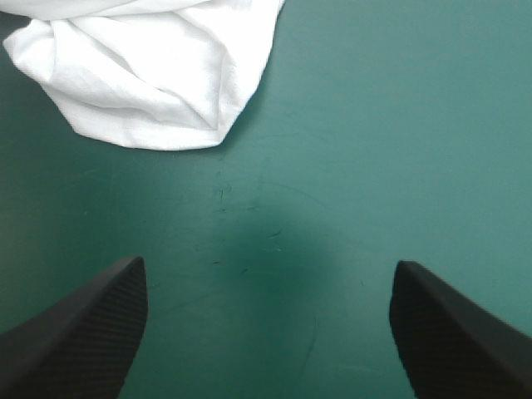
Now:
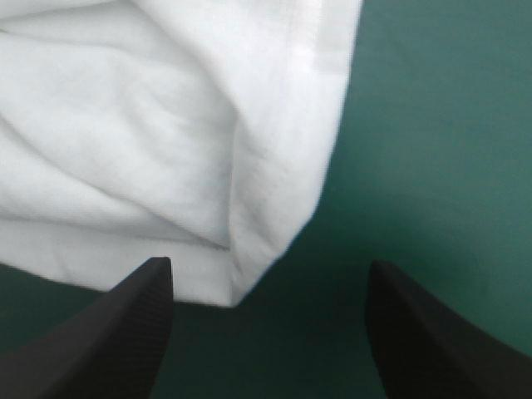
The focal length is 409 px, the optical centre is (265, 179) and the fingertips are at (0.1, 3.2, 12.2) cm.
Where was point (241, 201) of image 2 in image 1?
[225, 91]
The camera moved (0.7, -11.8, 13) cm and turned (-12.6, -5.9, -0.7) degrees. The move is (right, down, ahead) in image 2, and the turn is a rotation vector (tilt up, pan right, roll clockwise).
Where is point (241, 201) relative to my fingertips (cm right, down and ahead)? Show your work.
In image 1: (225, 91)
Lens distortion: small
Corrected for the turn = (225, 91) rotated by (12.6, 5.9, 0.7) degrees = (268, -9)
Shift in y = -9 - 201 = -210 px
Pixels from centre = -9 - 179 = -188 px
Depth = (focal length * move down - pixels from centre * move ahead) / shift = (409 * (-11.8) - (-188) * 13) / (-210) = (-4826.2 - (-2444)) / (-210) = -2382.2 / (-210) = 11.3 cm
Right of the camera = (x - centre x) * depth / focal length = (241 - 265) * 11.3 / 409 = -0.7 cm
Down from the camera = (y - centre y) * depth / focal length = (201 - 179) * 11.3 / 409 = 0.6 cm
From the fingertips = (right, down, depth) - fingertips = (-0.7, 0.6, 11.3) - (0.1, 3.2, 12.2) = (-0.8, -2.6, -0.9) cm
Between the fingers? no
